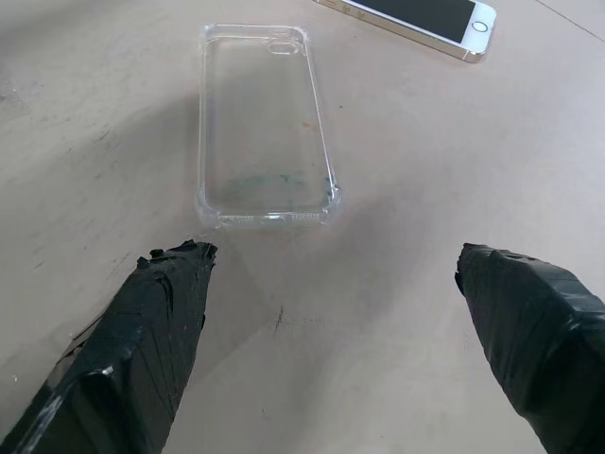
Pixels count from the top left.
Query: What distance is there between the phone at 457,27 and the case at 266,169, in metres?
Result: 0.164 m
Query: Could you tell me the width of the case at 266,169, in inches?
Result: 2.2 in
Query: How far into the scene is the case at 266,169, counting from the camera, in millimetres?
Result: 164 mm
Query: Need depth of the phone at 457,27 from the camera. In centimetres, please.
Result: 23.0 cm
